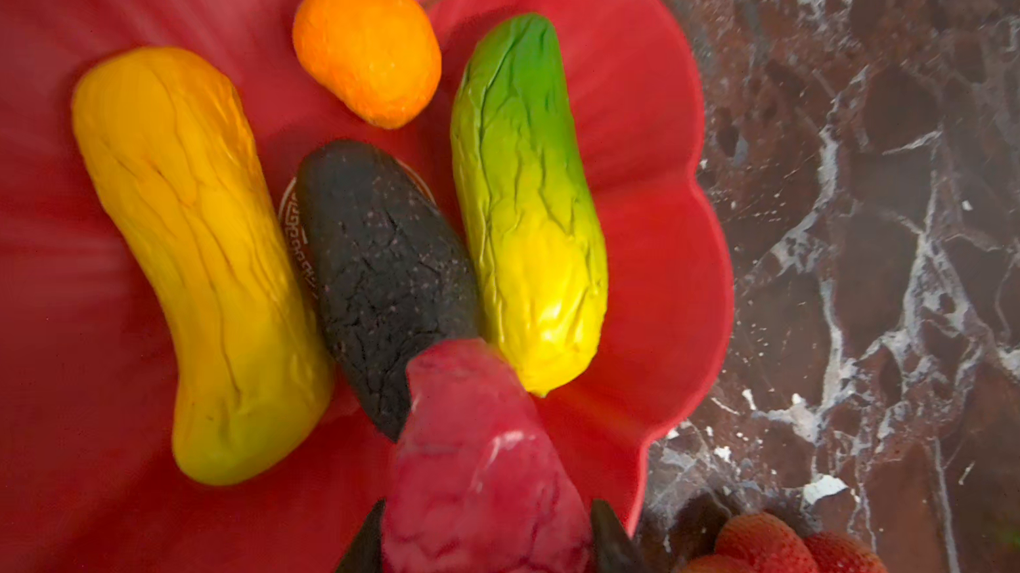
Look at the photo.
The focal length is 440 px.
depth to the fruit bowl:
4.1 inches
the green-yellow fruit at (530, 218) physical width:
1.6 inches
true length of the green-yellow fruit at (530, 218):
4.6 inches
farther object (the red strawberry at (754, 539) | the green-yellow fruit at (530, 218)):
the red strawberry
